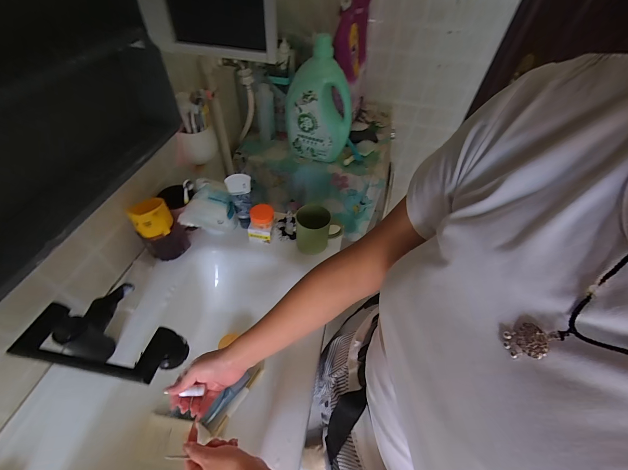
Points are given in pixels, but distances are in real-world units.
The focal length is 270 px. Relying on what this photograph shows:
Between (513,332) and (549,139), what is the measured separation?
127 mm

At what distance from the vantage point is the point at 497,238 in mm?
178

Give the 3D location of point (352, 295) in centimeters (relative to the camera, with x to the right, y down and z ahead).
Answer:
(5.5, 8.7, 38.8)

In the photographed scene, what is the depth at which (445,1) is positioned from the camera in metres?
0.958

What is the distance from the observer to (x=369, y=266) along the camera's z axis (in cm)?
34.9

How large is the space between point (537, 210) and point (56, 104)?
2.057 feet

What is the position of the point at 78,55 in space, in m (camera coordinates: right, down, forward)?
(-0.374, -0.285, 0.434)

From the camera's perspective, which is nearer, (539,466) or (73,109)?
(539,466)

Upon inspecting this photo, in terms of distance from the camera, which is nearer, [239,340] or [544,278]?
[544,278]

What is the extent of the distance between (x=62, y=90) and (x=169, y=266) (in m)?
0.386

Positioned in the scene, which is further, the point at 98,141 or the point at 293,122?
the point at 293,122

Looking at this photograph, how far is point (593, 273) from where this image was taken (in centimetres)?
13.9

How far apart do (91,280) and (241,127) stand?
749mm

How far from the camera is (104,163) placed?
1.594 feet

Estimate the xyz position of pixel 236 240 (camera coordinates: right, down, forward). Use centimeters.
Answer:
(-20.8, 1.6, 73.3)

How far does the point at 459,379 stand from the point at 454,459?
0.149 ft

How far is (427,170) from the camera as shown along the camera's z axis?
273mm

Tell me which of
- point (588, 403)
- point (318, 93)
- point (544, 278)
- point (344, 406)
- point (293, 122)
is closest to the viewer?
point (588, 403)

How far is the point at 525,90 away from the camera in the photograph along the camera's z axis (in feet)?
0.639

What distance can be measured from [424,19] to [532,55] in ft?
1.475

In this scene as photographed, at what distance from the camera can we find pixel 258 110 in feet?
3.303

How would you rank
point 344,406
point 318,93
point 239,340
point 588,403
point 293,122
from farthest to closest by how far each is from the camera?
point 293,122 > point 318,93 > point 239,340 > point 344,406 > point 588,403

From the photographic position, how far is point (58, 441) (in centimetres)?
47.4
